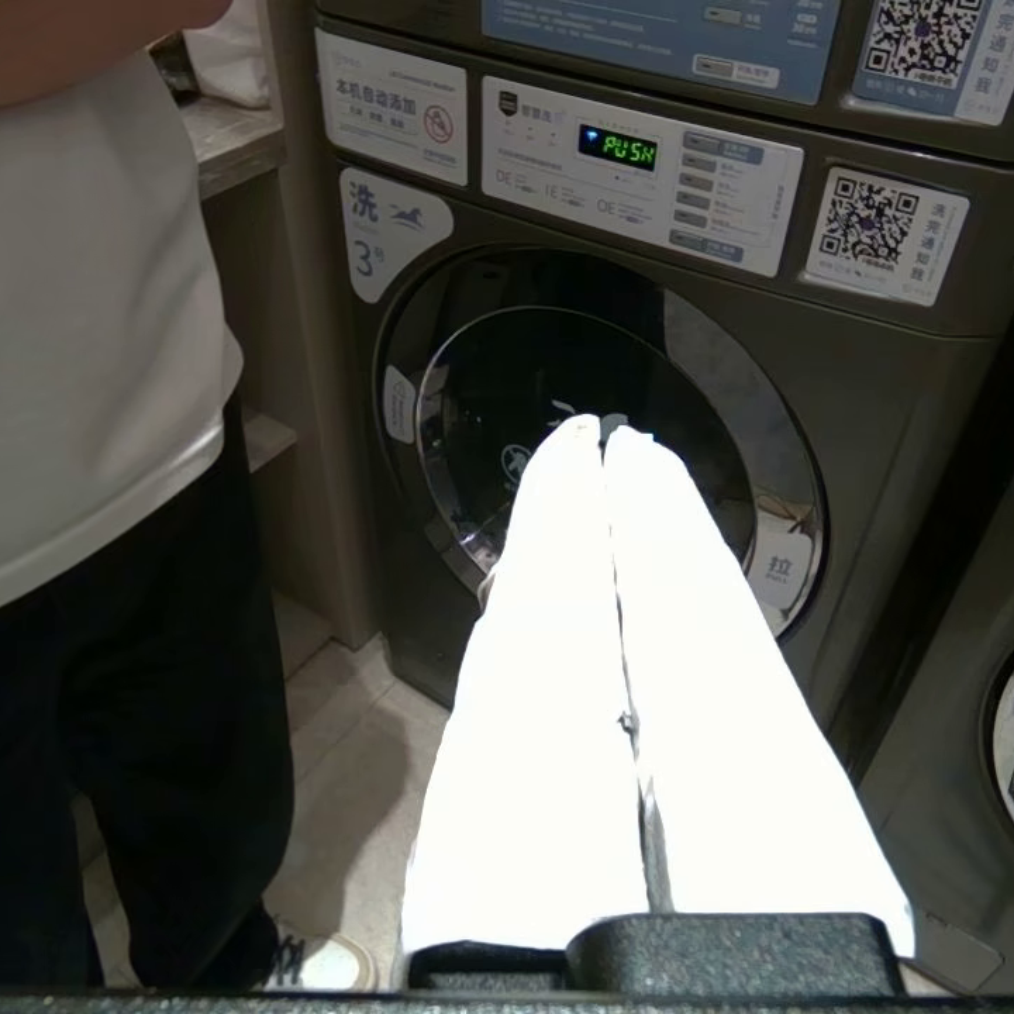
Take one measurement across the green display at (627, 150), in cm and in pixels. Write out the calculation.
True span ≈ 6.6 cm
Opposite edges: (581, 138), (655, 157)
Apparent span = sqrt((655 - 581)^2 + (157 - 138)^2) = 76 px
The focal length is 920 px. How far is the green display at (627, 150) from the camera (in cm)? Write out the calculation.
Distance from the camera = focal length * true span / apparent span = 920 * 6.6 / 76 = 79.9 cm
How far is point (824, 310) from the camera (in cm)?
75.5
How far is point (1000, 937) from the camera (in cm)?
106.0
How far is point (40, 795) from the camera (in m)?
0.57
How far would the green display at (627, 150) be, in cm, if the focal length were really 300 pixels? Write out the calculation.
Distance from the camera = focal length * true span / apparent span = 300 * 6.6 / 76 = 26.1 cm
